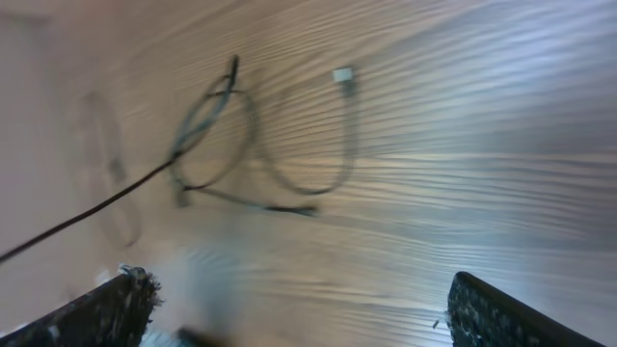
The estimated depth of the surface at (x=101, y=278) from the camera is ninety-two centimetres.
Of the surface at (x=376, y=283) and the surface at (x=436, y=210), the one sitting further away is the surface at (x=376, y=283).
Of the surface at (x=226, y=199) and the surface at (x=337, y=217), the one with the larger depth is the surface at (x=226, y=199).
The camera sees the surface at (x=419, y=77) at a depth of twenty-nine centimetres.
